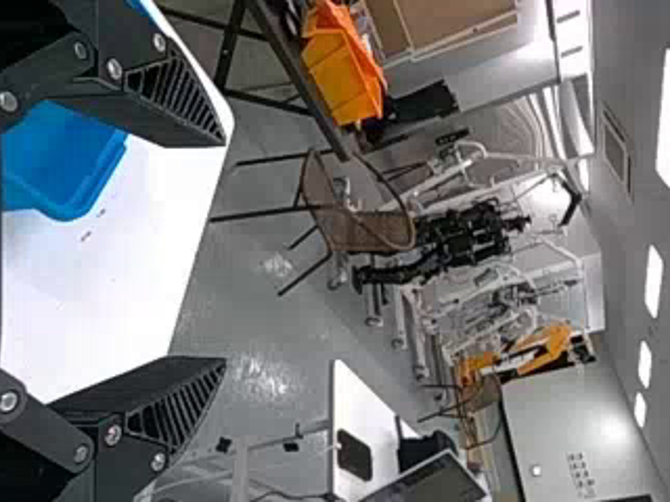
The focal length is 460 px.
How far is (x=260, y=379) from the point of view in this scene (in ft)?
6.892

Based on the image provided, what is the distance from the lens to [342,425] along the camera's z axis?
1.016 meters

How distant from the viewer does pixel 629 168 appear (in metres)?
4.314

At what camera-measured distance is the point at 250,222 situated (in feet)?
7.875

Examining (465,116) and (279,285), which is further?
(465,116)

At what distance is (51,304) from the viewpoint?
43.2 cm

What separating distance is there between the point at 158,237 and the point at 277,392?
1742 mm

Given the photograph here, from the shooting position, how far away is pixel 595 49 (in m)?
4.204

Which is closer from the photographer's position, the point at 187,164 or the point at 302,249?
the point at 187,164

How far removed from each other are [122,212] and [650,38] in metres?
4.155

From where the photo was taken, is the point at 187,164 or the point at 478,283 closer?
the point at 187,164

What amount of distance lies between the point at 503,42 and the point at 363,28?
3630mm

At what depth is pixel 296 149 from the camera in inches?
124.94

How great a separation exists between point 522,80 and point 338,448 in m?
4.691

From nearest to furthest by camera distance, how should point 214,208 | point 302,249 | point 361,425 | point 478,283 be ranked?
point 361,425, point 214,208, point 302,249, point 478,283

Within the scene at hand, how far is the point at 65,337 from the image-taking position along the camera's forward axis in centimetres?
43.4

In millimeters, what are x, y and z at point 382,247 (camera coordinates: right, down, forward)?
(229, -15, 2182)

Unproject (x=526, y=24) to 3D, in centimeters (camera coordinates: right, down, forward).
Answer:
(193.3, -230.3, 439.2)

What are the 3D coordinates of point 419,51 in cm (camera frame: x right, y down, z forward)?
(70.3, -165.9, 369.6)

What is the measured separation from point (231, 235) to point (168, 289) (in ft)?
5.535

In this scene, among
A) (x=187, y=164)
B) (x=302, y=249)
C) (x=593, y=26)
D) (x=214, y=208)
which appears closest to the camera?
(x=187, y=164)

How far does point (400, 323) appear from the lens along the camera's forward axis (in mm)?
4159

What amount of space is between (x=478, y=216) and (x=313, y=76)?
1.900 metres
